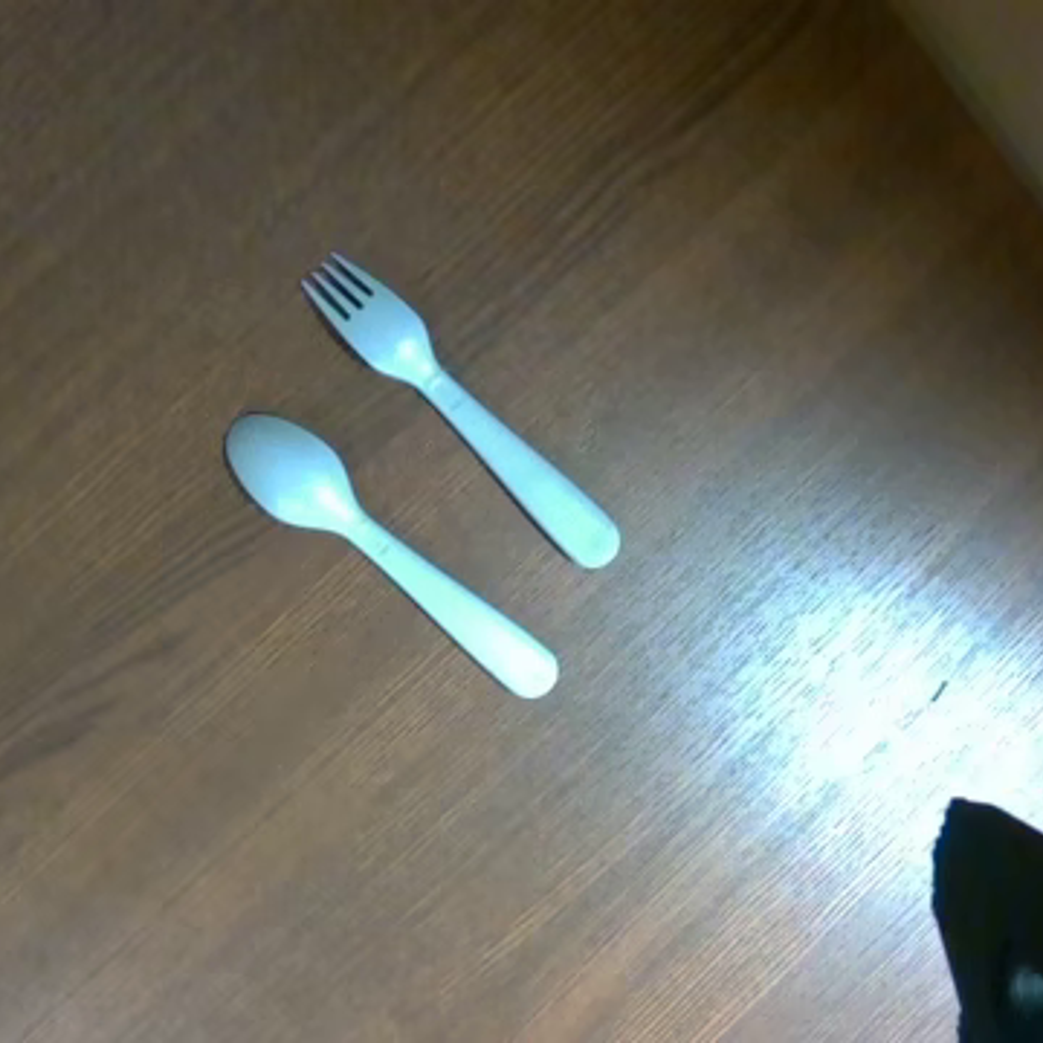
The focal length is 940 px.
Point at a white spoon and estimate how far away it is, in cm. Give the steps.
Location: (288, 467)
Opposite edges: (232, 430), (556, 673)
Apparent size = sqrt((556 - 232)^2 + (673 - 430)^2) = 405 px
Actual size ≈ 15.9 cm
Depth = focal length * actual size / apparent size = 940 * 15.9 / 405 = 36.9 cm
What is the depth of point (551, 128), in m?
0.360
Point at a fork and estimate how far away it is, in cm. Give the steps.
Location: (360, 305)
Opposite edges: (320, 268), (609, 557)
Apparent size = sqrt((609 - 320)^2 + (557 - 268)^2) = 409 px
Actual size ≈ 15.8 cm
Depth = focal length * actual size / apparent size = 940 * 15.8 / 409 = 36.3 cm
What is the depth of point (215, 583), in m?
0.362
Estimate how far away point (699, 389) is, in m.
0.377
